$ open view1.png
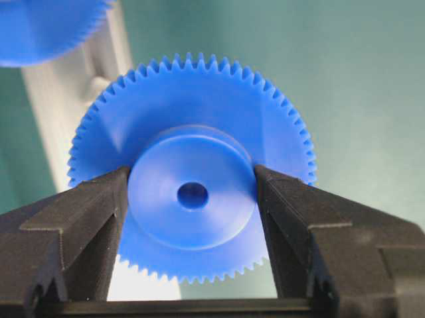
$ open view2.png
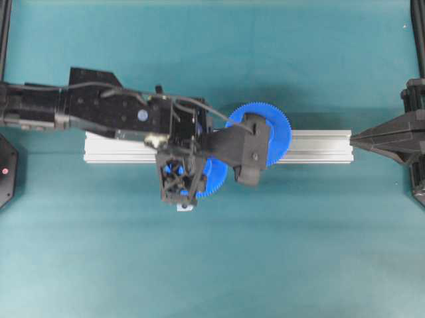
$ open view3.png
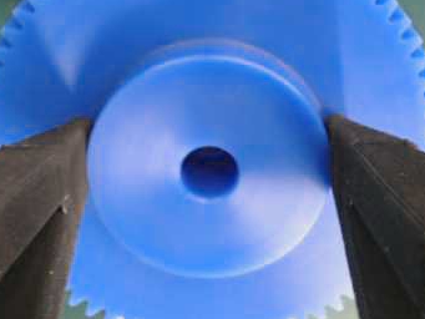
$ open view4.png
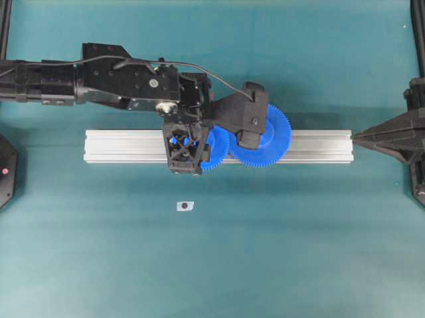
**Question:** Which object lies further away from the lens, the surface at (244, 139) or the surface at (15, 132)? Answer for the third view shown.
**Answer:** surface at (15, 132)

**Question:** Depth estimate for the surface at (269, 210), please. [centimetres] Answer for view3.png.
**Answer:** 15.4

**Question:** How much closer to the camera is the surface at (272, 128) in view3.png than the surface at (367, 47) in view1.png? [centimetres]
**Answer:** 12.7

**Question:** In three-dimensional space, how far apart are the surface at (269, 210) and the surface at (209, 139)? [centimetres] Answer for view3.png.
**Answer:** 1.8

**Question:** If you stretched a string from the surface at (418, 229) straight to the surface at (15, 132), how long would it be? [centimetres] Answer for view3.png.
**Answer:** 9.9

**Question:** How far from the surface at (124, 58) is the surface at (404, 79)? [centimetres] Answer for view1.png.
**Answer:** 18.6

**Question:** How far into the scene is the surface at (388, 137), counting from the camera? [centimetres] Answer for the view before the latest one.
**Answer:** 14.5

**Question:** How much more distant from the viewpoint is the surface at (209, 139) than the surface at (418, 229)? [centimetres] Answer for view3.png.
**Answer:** 4.6

